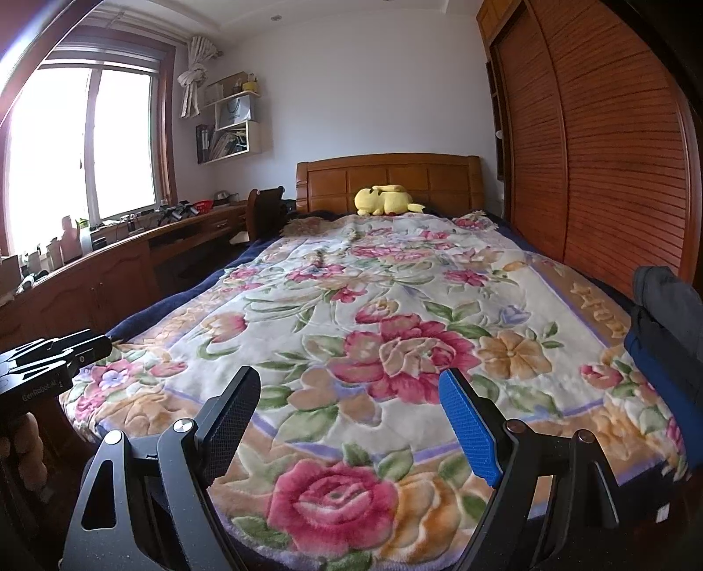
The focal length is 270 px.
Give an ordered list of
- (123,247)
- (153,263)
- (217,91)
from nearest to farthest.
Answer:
(123,247), (153,263), (217,91)

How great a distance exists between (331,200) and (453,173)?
48.01 inches

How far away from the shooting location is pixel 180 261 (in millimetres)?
1778

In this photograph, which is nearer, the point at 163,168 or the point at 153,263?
the point at 153,263

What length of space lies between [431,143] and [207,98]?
142.82 inches

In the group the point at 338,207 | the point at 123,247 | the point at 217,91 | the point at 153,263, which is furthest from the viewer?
the point at 217,91

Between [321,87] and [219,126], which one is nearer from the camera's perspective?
[321,87]

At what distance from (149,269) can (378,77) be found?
3199 millimetres

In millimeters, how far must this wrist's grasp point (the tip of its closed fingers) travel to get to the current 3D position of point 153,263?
1772

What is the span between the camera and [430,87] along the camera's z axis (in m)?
2.403

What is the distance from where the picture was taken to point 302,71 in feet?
8.786

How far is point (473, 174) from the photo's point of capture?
228.7cm

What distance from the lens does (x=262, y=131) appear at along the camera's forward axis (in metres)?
3.107

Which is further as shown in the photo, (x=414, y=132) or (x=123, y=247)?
(x=414, y=132)

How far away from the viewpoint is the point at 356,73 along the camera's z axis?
2.538m

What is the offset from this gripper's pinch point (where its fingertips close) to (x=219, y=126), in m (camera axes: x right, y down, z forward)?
(-2.064, -2.756, 3.150)

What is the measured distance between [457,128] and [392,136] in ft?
2.569

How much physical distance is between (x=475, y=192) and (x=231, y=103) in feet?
12.297

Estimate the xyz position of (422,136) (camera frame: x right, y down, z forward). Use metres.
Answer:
(0.830, -1.871, 2.650)

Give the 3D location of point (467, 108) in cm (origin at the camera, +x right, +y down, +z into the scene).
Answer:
(138.8, -225.5, 240.7)

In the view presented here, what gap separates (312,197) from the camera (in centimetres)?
249.5

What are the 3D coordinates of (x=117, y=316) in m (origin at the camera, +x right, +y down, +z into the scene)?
(-1.279, 0.097, 1.077)

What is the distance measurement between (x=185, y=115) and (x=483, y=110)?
4.075 meters

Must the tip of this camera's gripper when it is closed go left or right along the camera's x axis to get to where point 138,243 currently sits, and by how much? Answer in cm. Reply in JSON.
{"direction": "left", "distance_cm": 126.6}

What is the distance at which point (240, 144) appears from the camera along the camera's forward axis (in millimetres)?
3243

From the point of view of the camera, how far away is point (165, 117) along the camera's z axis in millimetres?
2425
